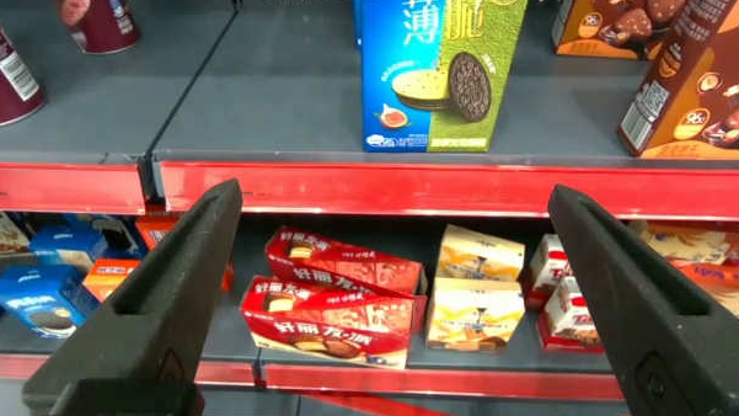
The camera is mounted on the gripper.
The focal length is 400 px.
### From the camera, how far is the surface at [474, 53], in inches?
9.8

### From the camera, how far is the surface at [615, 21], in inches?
15.1

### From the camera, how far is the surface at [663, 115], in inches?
10.7

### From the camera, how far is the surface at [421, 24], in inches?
9.3

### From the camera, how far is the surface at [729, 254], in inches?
21.6

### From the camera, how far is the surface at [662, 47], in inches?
10.5

